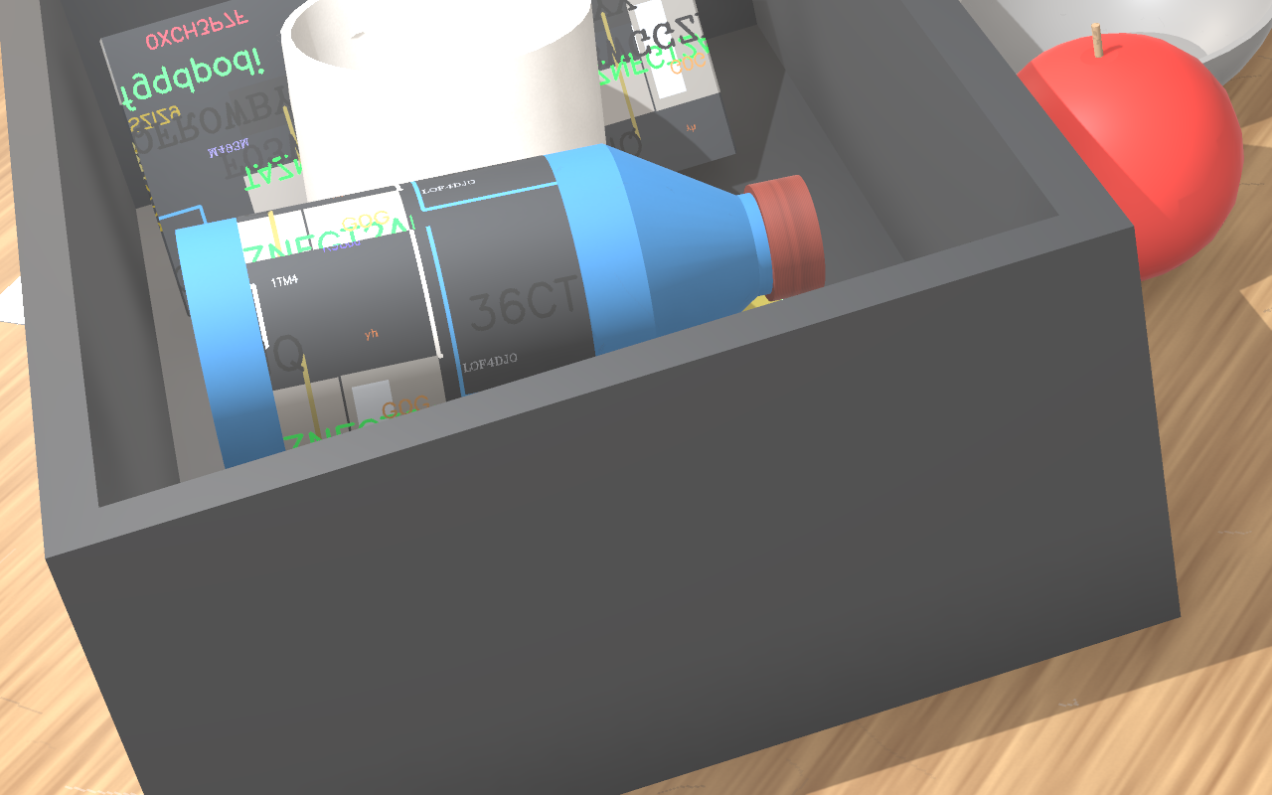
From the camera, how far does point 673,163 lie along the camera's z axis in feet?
2.978

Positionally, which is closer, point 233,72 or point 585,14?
point 585,14

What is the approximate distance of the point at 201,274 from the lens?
0.658m

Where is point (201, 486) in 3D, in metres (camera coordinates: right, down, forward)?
(-0.099, 0.020, 0.636)

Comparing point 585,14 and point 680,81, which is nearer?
point 585,14

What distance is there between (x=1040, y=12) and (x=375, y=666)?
40.4 cm

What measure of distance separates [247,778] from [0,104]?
1.617 ft

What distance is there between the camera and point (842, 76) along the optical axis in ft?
2.872

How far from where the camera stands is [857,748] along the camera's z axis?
0.698 m

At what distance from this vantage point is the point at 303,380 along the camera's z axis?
657 millimetres

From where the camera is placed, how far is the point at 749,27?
1010mm

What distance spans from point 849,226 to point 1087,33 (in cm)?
12.8

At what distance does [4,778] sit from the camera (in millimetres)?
757

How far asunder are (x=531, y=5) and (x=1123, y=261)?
0.256 m

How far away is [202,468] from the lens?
85.2 centimetres

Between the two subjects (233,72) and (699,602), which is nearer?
(699,602)

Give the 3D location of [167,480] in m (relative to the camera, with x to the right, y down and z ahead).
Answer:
(-0.137, 0.024, 0.812)
